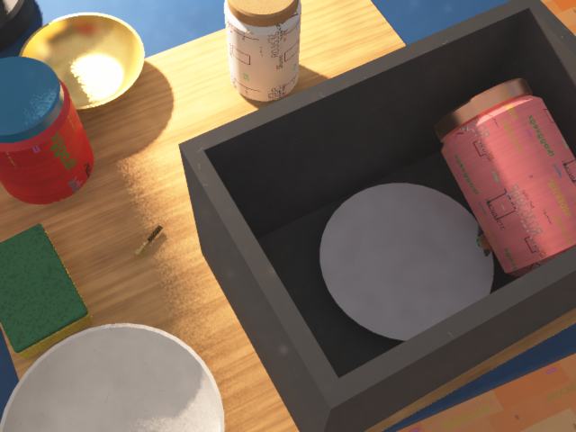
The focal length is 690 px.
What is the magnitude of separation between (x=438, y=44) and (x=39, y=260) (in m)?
0.365

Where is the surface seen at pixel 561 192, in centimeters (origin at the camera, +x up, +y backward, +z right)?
(1.7, -48.4, 19.1)

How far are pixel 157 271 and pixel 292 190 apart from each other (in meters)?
0.139

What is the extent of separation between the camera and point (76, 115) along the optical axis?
59.6cm

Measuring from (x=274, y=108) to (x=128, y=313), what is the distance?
22.7 cm

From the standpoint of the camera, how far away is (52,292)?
56.6 cm

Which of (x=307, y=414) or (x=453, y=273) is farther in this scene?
(x=453, y=273)

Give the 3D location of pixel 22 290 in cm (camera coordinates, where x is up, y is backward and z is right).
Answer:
(-6.1, -56.6, -21.8)

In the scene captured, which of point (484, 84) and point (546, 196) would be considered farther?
point (484, 84)

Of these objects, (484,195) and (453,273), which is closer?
(484,195)

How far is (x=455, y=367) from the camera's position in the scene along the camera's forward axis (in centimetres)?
51.0

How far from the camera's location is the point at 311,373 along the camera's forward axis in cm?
39.0

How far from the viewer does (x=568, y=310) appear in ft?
1.900

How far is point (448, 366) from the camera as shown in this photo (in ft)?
1.593

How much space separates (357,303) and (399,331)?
4.1 cm

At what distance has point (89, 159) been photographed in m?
0.634

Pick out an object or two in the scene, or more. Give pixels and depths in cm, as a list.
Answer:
- jar [513,174]: 48.9 cm
- plate [403,259]: 60.3 cm
- bowl [89,57]: 71.1 cm
- sponge [37,293]: 56.5 cm

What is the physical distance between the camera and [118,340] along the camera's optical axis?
21.49 inches
